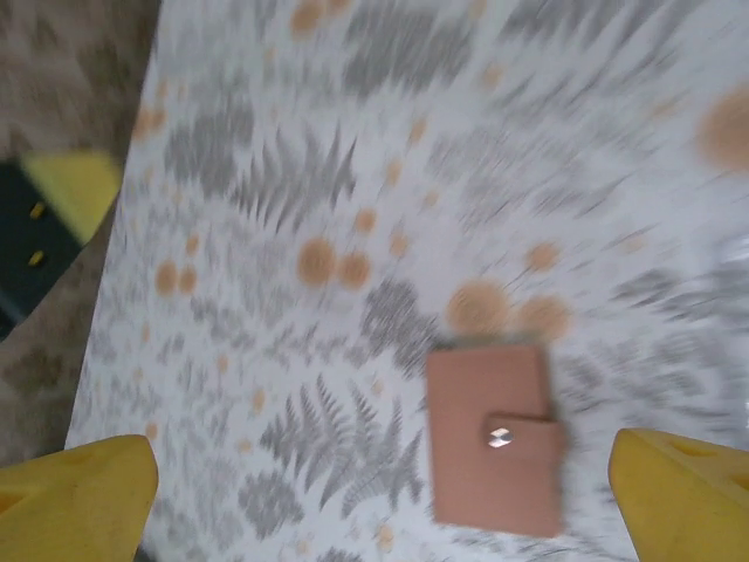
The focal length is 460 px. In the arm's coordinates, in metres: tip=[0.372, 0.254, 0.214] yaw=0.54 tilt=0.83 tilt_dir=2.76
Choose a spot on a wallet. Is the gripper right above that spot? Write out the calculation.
Wallet: at (492, 439)
Where the gripper would land: (579, 396)
Offset right in the picture ~ -0.050 m
Offset up in the picture ~ -0.025 m
Picture right, in the arm's axes = (cos(yaw), sin(yaw)) = (cos(0.54), sin(0.54)) = (0.858, 0.514)
Picture up, in the arm's axes = (-sin(yaw), cos(yaw)) = (-0.514, 0.858)
Move = offset right * picture right + offset up * picture up = -0.050 * (0.858, 0.514) + (-0.025) * (-0.514, 0.858) = (-0.030, -0.047) m
Target = tip + move = (0.372, 0.254) + (-0.030, -0.047) = (0.342, 0.207) m
Length of the move = sqrt((-0.030)**2 + (-0.047)**2) = 0.056 m
Lined up (within 0.02 m)? 0.056 >= 0.02, so no
